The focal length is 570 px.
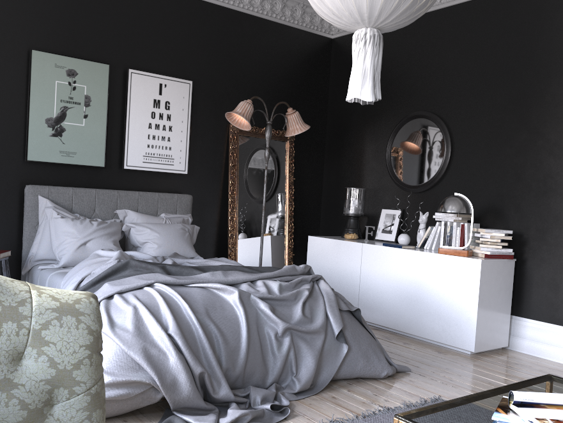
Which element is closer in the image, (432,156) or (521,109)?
(521,109)

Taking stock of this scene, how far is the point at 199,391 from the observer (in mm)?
3321

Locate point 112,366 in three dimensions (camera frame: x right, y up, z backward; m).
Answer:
(-0.95, -0.87, -3.16)

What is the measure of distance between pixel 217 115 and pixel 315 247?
196cm

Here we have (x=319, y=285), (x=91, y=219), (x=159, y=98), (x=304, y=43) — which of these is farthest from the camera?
(x=304, y=43)

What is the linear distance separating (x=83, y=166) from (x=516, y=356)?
458 cm

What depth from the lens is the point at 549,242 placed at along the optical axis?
17.3ft

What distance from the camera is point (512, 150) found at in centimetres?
561

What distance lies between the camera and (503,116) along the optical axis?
570cm

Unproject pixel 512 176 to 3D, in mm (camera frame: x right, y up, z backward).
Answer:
(2259, 343, -5603)

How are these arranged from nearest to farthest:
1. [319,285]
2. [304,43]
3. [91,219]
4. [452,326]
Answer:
[319,285] < [452,326] < [91,219] < [304,43]

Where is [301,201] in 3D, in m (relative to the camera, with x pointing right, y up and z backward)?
(0.26, 0.13, -7.58)

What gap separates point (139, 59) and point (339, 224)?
324 centimetres

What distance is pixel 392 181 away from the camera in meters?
6.81

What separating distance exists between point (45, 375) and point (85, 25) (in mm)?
4858

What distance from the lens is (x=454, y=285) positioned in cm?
530

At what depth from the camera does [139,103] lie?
6073 mm

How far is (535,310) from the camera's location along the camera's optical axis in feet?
17.6

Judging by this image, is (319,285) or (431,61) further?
(431,61)

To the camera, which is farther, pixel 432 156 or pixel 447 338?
pixel 432 156

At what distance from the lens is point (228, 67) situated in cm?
678

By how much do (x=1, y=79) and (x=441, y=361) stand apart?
4757 mm

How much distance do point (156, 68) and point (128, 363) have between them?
3923 mm
